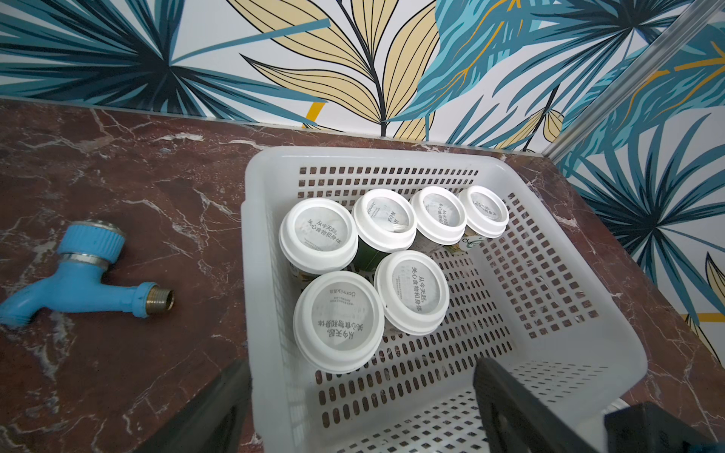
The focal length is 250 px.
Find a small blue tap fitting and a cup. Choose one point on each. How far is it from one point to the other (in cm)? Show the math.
Small blue tap fitting: at (74, 291), depth: about 20.1 cm
Cup: at (338, 324), depth: about 19.6 cm
Offset in the image plane: about 21.2 cm
Depth offset = 20.1 - 19.6 = 0.5 cm
Straight-line distance = sqrt(offset in the image plane^2 + depth offset^2) = sqrt(21.2^2 + 0.5^2) = 21.2 cm
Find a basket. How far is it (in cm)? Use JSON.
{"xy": [534, 313], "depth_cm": 32.1}
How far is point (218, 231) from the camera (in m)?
0.289
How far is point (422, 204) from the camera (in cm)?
28.7
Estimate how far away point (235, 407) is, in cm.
8.3
